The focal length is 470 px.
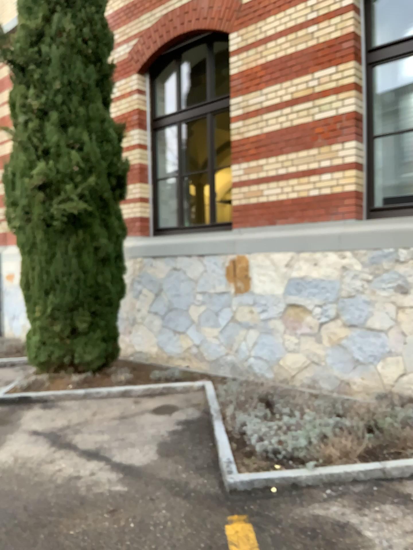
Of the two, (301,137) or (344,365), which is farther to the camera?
(301,137)

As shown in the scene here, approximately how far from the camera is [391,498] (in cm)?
268

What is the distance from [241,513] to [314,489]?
19.9 inches

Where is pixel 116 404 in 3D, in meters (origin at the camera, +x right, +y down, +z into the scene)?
(-0.92, 1.40, 4.82)

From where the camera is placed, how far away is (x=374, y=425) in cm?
336

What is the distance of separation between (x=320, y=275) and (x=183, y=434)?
208 centimetres

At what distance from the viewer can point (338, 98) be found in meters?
4.70

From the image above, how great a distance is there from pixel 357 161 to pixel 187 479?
3.27m

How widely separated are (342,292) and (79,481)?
9.51 ft

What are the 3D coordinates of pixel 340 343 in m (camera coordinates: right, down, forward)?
(1.33, 0.74, 4.63)

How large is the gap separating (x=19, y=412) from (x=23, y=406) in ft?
0.76

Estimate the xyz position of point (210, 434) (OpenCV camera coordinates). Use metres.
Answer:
(0.04, 1.36, 3.85)

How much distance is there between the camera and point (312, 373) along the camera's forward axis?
4828 mm

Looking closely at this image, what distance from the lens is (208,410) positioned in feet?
14.4

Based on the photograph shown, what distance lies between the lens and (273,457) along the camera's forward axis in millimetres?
3137

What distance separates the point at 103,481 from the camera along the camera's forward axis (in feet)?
10.2

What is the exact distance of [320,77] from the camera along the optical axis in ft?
15.8

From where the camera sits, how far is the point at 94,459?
3461 mm

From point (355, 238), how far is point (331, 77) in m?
1.68
